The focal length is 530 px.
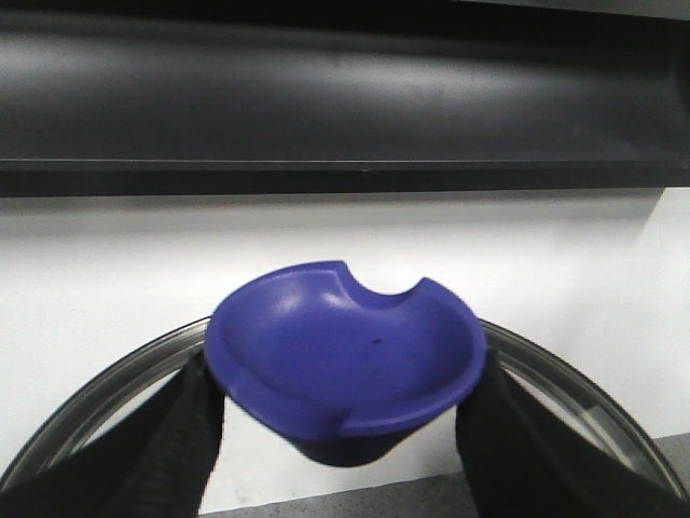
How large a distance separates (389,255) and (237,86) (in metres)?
0.186

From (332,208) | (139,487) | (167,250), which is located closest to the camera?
(139,487)

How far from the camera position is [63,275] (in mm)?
372

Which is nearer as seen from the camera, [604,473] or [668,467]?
[604,473]

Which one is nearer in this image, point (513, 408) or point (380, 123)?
point (513, 408)

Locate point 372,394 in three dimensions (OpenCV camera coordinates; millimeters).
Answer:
(6, 32, 109)

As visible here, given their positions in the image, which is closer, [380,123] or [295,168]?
[295,168]

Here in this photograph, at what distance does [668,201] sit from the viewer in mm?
497

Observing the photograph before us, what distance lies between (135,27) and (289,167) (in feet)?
0.388

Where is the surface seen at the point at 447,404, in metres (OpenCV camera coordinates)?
(0.019, 0.030, 0.097)

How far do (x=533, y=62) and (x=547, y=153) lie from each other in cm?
6.7

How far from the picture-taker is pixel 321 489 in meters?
0.497

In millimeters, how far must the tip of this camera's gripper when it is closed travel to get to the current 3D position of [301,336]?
15

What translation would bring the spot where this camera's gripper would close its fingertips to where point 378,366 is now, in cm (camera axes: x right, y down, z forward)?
(0.8, -0.5, 0.0)

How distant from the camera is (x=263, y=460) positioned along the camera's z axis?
1.535 feet

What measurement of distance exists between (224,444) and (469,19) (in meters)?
0.382

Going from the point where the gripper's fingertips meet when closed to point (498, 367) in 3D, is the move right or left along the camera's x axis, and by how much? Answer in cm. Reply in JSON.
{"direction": "right", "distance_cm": 3.1}

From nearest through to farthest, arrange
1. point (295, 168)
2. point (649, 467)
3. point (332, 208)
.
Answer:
point (649, 467) → point (295, 168) → point (332, 208)

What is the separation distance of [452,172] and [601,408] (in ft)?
0.617

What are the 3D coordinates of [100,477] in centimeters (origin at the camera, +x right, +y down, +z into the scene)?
(-3.1, 3.0, 6.7)

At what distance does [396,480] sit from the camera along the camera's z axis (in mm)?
520

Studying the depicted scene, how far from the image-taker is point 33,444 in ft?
0.627

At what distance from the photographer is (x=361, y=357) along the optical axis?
118 mm

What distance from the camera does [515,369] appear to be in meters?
0.213

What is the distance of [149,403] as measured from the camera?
8.8cm

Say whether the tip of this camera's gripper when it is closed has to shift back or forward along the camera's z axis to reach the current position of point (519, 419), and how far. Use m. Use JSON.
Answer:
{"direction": "back", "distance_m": 0.029}

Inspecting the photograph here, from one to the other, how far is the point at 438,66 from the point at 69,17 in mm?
227
